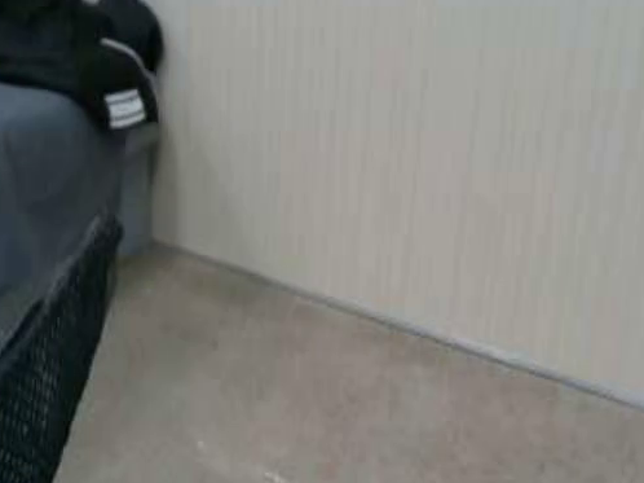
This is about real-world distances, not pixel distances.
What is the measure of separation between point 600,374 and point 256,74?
0.73m

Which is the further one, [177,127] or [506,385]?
[177,127]

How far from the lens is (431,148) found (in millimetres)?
1091

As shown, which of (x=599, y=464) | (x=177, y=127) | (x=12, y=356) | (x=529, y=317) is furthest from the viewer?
(x=177, y=127)

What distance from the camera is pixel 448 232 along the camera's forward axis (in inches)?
43.54

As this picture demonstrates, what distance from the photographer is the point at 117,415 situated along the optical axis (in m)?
0.90

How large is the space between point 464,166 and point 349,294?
289 mm

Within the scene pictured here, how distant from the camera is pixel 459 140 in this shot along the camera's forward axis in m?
1.07

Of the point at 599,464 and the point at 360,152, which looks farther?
the point at 360,152

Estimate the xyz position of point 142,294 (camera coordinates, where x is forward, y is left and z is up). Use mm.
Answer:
(1189, 334, -75)

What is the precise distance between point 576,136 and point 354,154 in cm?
37.7

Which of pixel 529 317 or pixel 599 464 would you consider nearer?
pixel 599 464

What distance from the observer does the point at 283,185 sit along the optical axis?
1216mm

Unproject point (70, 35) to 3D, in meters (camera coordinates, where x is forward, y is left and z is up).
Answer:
(1.154, 0.451, 0.277)

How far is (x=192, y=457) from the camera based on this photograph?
0.84 m

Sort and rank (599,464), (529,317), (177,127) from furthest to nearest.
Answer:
1. (177,127)
2. (529,317)
3. (599,464)

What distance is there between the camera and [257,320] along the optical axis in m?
1.15

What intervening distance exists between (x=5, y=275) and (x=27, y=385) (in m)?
0.91

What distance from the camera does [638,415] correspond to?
1004 mm

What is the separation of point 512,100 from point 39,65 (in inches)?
30.78

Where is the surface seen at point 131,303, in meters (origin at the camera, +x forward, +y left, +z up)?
(1.160, 0.347, -0.086)

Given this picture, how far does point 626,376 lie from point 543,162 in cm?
30.2

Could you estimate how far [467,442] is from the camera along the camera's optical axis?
0.92 meters
